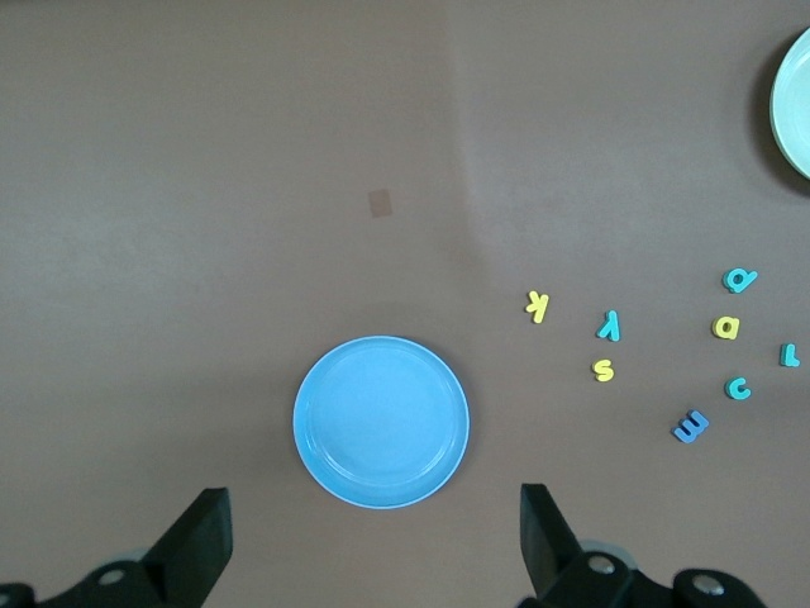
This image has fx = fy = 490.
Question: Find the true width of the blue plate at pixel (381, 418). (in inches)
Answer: 7.8 inches wide.

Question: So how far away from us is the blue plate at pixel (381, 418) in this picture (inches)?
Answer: About 22.3 inches from the camera.

